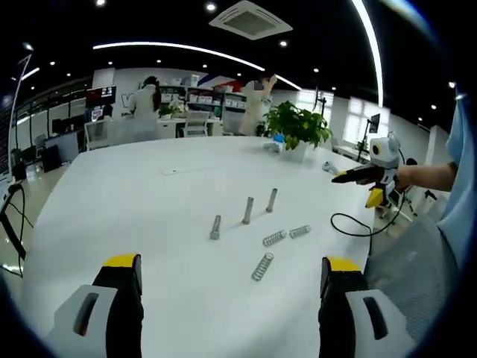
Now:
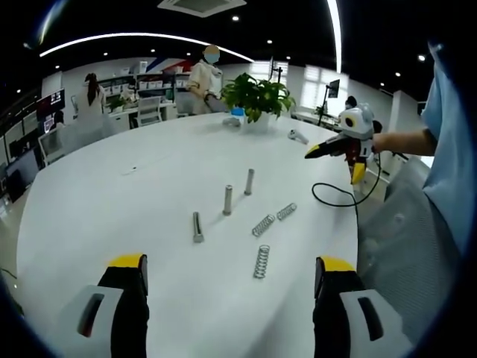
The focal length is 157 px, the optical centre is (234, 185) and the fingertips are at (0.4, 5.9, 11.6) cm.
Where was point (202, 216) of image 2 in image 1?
[222, 220]
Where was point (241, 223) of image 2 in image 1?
[256, 232]
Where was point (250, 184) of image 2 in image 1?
[272, 202]
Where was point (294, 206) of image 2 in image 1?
[309, 228]
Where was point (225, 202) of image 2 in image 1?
[245, 212]
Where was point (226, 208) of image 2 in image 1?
[246, 218]
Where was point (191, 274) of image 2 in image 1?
[199, 262]
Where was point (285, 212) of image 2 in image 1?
[299, 231]
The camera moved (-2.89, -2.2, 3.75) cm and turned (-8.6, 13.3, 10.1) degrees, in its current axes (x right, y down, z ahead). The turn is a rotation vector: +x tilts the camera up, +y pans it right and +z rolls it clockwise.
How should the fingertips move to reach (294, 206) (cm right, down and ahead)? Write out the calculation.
Match in image 1: (309, 228)
Lens distortion: too large to triangulate
Depth by eye ≈ 30.4 cm
Right of the camera ≈ 12.3 cm
Down from the camera ≈ 4.2 cm
From the fingertips = (right, down, depth) - fingertips = (12.3, 4.2, 30.4) - (0.4, 5.9, 11.6) = (11.9, -1.7, 18.8) cm
Would the fingertips close on that exact spot? no
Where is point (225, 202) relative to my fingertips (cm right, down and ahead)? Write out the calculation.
Match in image 1: (245, 212)
Lens distortion: small
Corrected for the turn = (245, 212) rotated by (8.6, -13.3, -10.1) degrees = (211, 189)
Disparity in x = 211 - 225 = -14 px
Pixels from centre = 211 - 234 = -23 px
Depth = (focal length × move right - pixels from centre × move ahead) / disparity = (157 × (-2.89) - (-23) × 3.75) / (-14) = (-453.73 - (-86.25)) / (-14) = -367.48 / (-14) = 26.2 cm
Right of the camera = (x - centre x) × depth / focal length = (225 - 234) × 26.2 / 157 = -1.5 cm
Down from the camera = (y - centre y) × depth / focal length = (202 - 185) × 26.2 / 157 = 2.8 cm
From the fingertips = (right, down, depth) - fingertips = (-1.5, 2.8, 26.2) - (0.4, 5.9, 11.6) = (-1.9, -3.1, 14.6) cm
Would the fingertips close on that exact spot? no
